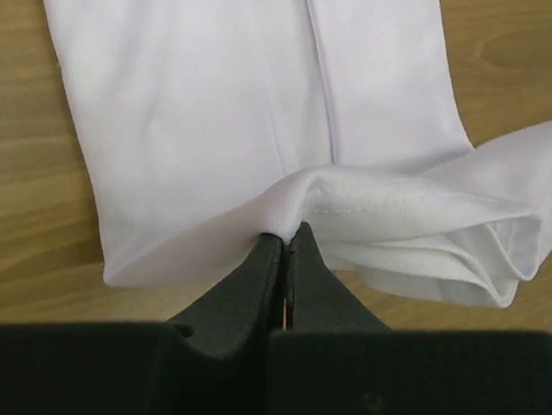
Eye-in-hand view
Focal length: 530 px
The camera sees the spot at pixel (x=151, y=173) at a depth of 243 millimeters.
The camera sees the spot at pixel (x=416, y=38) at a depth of 317 millimeters.
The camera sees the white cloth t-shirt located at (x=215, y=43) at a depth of 255 millimeters.
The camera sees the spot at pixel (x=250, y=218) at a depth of 148 millimeters.
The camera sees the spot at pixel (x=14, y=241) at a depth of 225 millimeters.
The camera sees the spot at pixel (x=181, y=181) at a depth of 250 millimeters.
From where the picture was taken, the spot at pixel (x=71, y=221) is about 234 millimeters away.
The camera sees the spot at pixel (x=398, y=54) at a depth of 311 millimeters.
